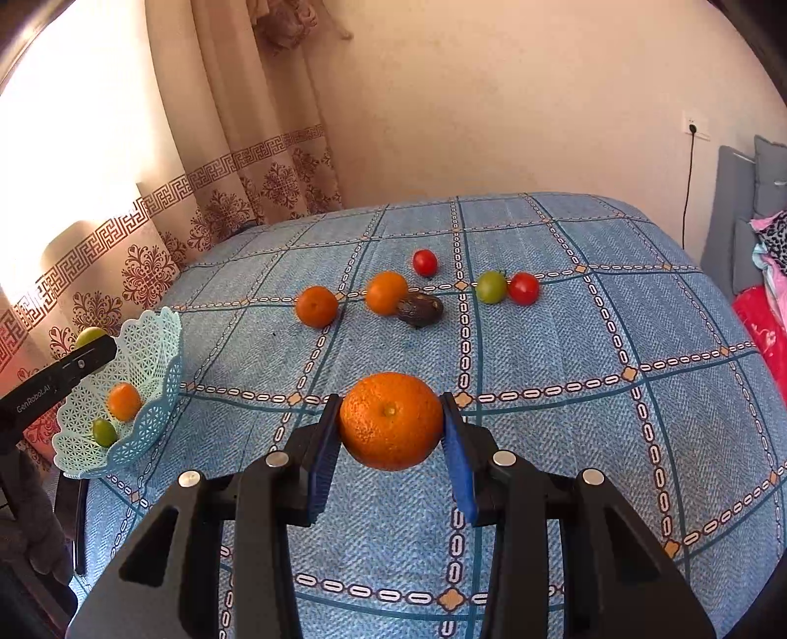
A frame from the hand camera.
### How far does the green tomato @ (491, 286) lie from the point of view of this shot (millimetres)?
I'd say 247mm.

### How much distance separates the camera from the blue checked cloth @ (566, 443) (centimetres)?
Maybe 15.0cm.

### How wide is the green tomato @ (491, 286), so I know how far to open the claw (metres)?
It's about 0.028m across.

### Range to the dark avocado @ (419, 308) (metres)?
Its depth is about 0.238m.

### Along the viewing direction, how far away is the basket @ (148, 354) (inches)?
Approximately 10.7in.

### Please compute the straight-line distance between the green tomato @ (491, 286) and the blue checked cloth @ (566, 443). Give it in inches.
Just about 5.6in.

